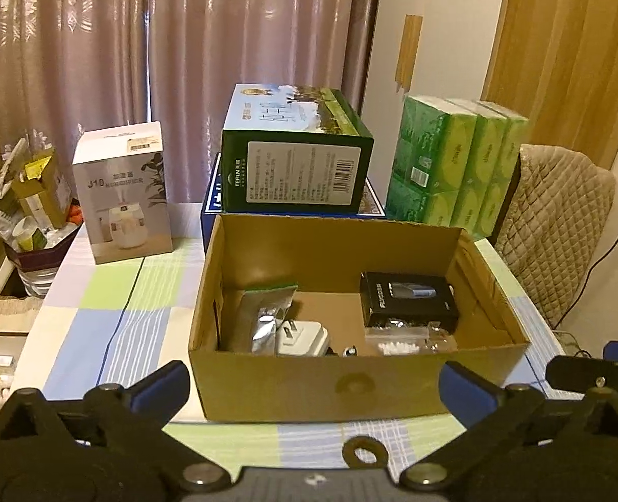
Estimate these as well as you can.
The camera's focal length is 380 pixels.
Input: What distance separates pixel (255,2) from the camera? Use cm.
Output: 119.7 centimetres.
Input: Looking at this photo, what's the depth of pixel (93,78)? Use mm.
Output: 1236 millimetres.
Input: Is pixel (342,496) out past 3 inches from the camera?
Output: No.
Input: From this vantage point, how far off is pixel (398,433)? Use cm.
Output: 38.7 centimetres.
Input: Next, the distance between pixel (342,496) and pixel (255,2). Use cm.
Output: 151.5 centimetres.
